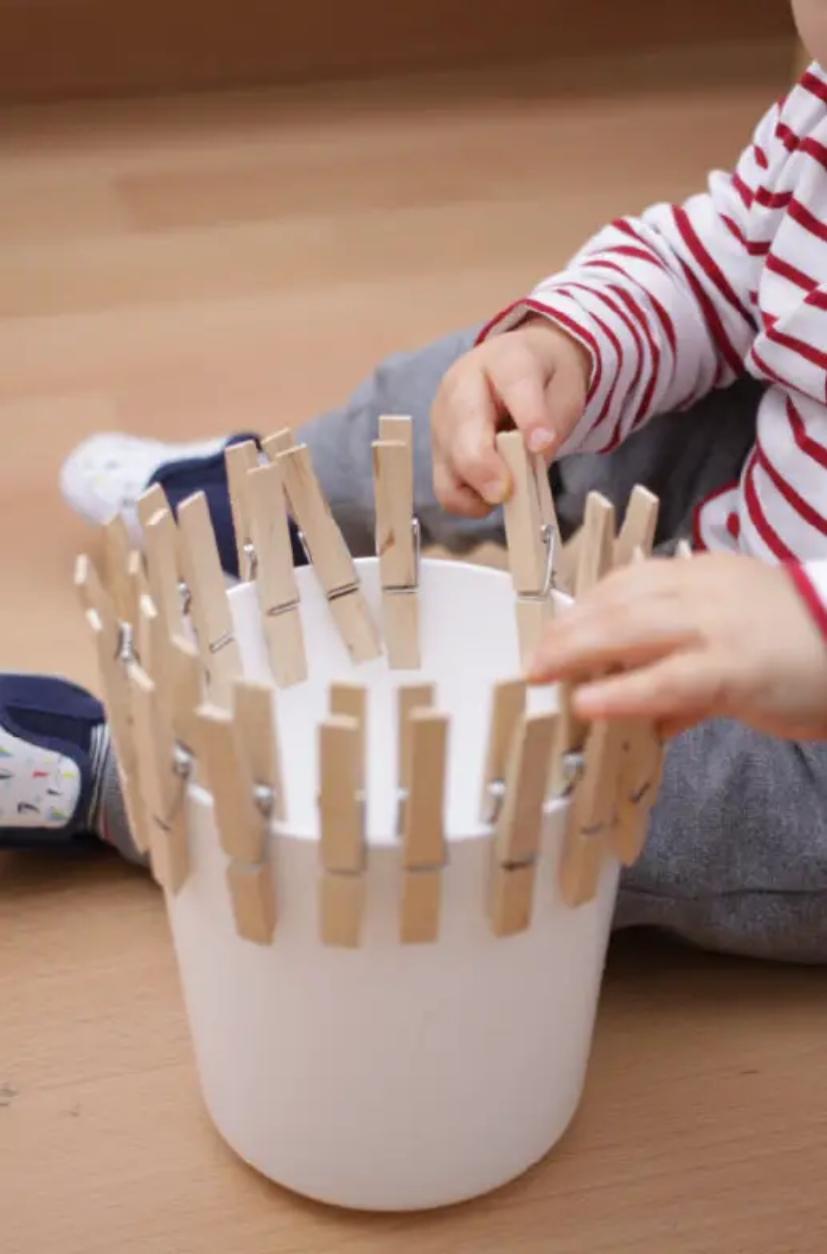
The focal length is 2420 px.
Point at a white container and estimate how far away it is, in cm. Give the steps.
Position in the image: (384, 1006)
Endpoints: (375, 560), (389, 1208)
Span in pixels = √((389 - 375)² + (1208 - 560)²) = 648 px
Physical span ≈ 17.5 cm
Distance from the camera = focal length · physical span / span in pixels = 2420 · 17.5 / 648 = 65.4 cm
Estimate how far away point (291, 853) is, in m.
0.60
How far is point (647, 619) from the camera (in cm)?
59.0
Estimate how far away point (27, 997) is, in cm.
75.8
